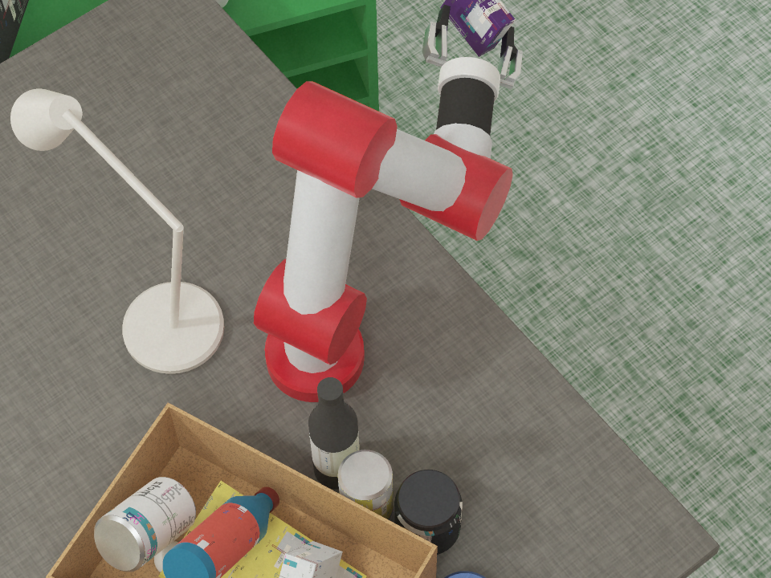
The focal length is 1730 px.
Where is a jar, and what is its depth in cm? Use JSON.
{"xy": [430, 507], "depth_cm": 209.2}
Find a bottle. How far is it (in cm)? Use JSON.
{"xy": [332, 432], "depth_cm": 207.2}
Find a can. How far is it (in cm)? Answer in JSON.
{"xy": [368, 482], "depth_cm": 207.9}
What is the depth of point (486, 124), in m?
2.182
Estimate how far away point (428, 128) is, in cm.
346.4
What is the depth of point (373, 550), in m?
2.162
